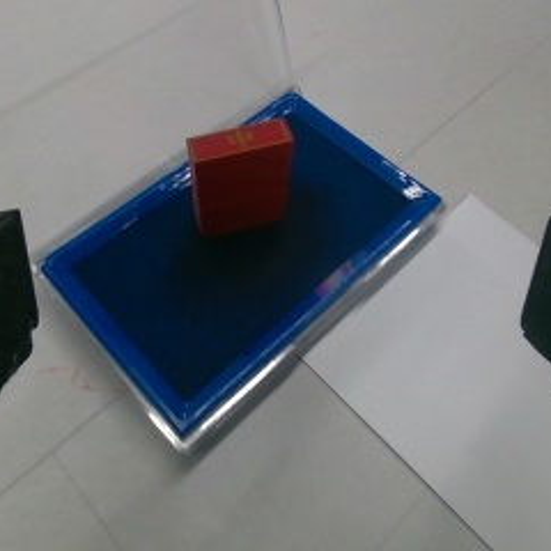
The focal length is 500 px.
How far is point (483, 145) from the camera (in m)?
0.23
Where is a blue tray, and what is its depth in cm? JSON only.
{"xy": [200, 306], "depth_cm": 17.3}
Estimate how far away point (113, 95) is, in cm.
19.9
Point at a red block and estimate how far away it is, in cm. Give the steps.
Pixel: (239, 157)
Endpoints: (194, 188), (289, 168)
Apparent size = sqrt((289 - 194)**2 + (188 - 168)**2) = 97 px
Actual size ~ 3.2 cm
Distance = focal length * actual size / apparent size = 500 * 3.2 / 97 = 16.5 cm
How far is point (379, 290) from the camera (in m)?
0.19
